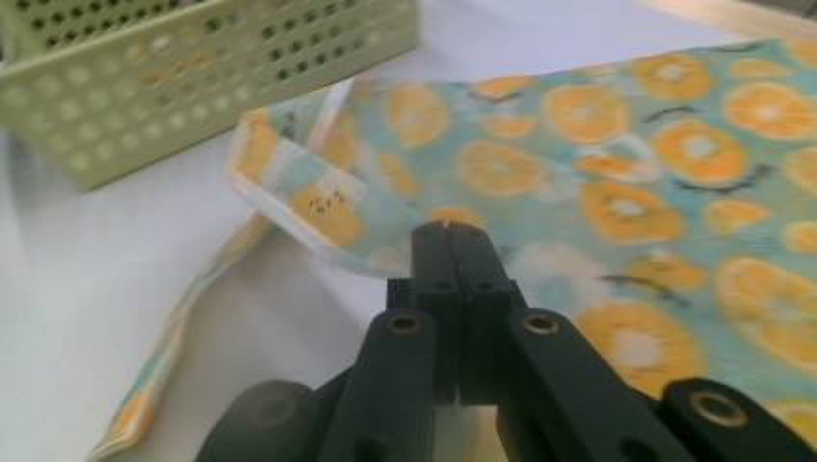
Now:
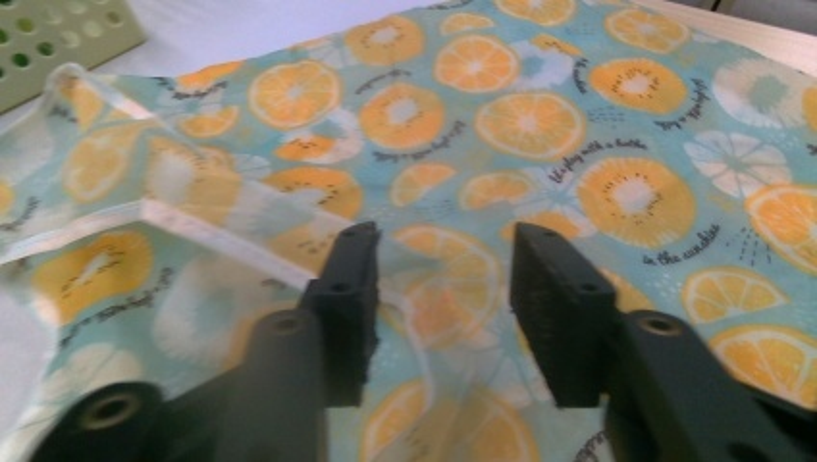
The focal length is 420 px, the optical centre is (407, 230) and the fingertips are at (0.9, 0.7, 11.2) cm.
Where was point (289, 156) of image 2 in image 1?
[590, 170]
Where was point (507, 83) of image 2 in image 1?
[810, 135]
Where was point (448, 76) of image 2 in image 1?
[741, 118]
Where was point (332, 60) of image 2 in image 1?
[618, 88]
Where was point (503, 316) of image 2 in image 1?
out of view
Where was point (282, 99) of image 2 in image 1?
[571, 116]
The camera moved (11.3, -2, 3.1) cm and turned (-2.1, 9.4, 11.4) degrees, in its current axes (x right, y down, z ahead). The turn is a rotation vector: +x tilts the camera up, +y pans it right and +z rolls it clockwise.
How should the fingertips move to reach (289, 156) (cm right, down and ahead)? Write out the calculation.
In image 1: (590, 170)
Lens distortion: small
With the camera's turn undone = (590, 170) rotated by (2.1, -9.4, -11.4) degrees = (498, 131)
Shift in x = 498 - 289 = 209 px
Pixels from centre = 498 - 407 = 91 px
Depth = (focal length × move right - pixels from centre × move ahead) / shift = (420 × 11.3 - 91 × 3.1) / 209 = (4746 - 282.1) / 209 = 4463.9 / 209 = 21.4 cm
Right of the camera = (x - centre x) × depth / focal length = (289 - 407) × 21.4 / 420 = -6.0 cm
Down from the camera = (y - centre y) × depth / focal length = (156 - 230) × 21.4 / 420 = -3.8 cm
From the fingertips = (right, down, depth) - fingertips = (-6.0, -3.8, 21.4) - (0.9, 0.7, 11.2) = (-6.9, -4.5, 10.2) cm
Would the fingertips close on that exact spot? no
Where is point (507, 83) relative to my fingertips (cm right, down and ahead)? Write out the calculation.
In image 1: (810, 135)
Lens distortion: small
With the camera's turn undone = (810, 135) rotated by (2.1, -9.4, -11.4) degrees = (675, 68)
Shift in x = 675 - 507 = 168 px
Pixels from centre = 675 - 407 = 268 px
Depth = (focal length × move right - pixels from centre × move ahead) / shift = (420 × 11.3 - 268 × 3.1) / 168 = (4746 - 830.8) / 168 = 3915.2 / 168 = 23.3 cm
Right of the camera = (x - centre x) × depth / focal length = (507 - 407) × 23.3 / 420 = 5.5 cm
Down from the camera = (y - centre y) × depth / focal length = (83 - 230) × 23.3 / 420 = -8.2 cm
From the fingertips = (right, down, depth) - fingertips = (5.5, -8.2, 23.3) - (0.9, 0.7, 11.2) = (4.6, -8.9, 12.1) cm
Would the fingertips close on that exact spot? no
